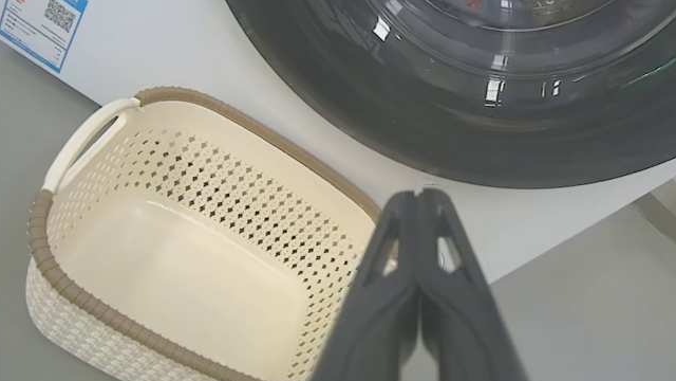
How far off is point 124,338 from point 186,89? Use centimetres. Approximately 21.9 centimeters.
How far is point 244,207 from where the picture was taken? Use centimetres. Roughly 58.6 centimeters from the viewpoint.
how far away is point 589,247 from the camera in this shot
Use centimetres. The depth is 108.3 centimeters.
